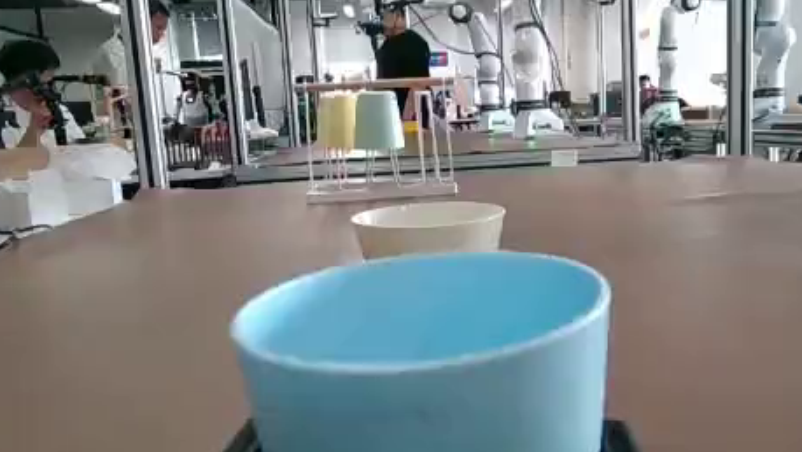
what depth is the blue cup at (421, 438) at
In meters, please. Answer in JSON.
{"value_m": 0.103}
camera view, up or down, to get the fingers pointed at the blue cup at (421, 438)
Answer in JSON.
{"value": "up"}
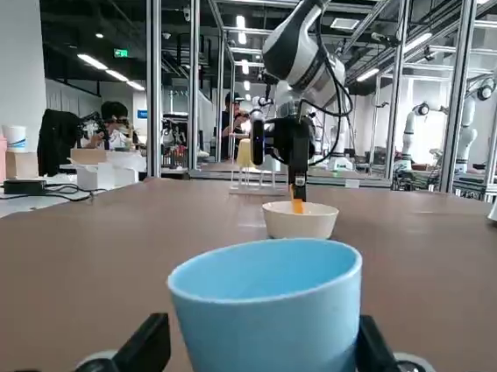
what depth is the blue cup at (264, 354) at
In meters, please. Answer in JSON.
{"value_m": 0.105}
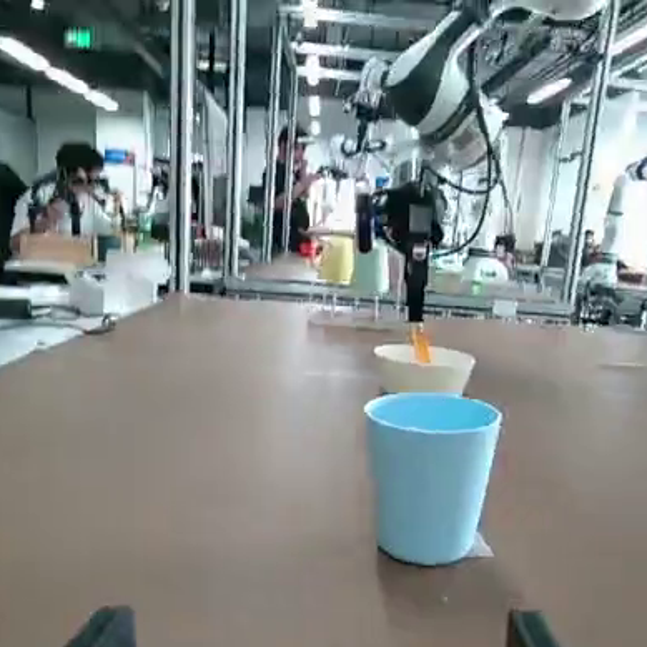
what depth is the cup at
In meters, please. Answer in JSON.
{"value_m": 0.340}
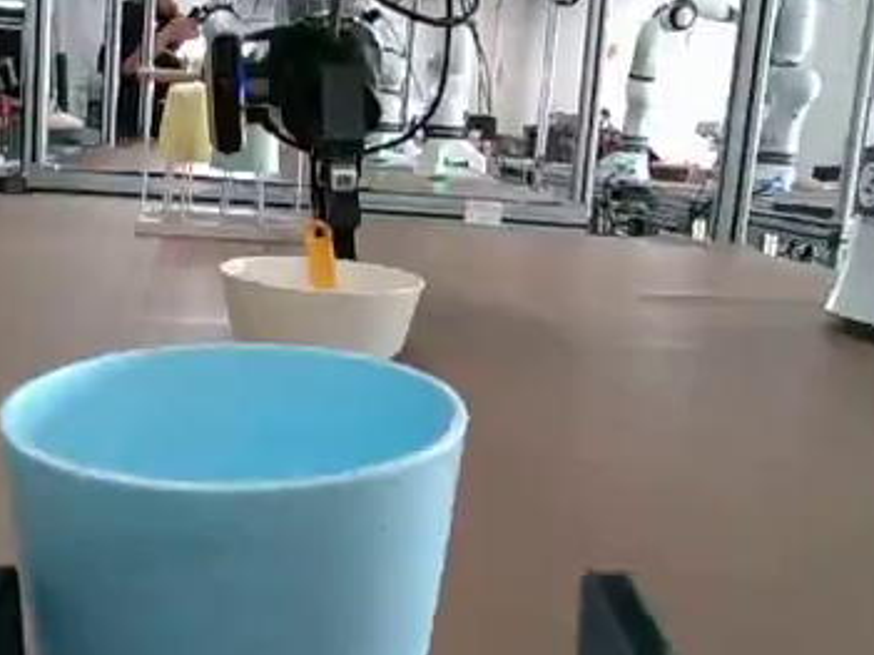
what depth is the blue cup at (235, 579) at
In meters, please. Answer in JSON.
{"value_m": 0.125}
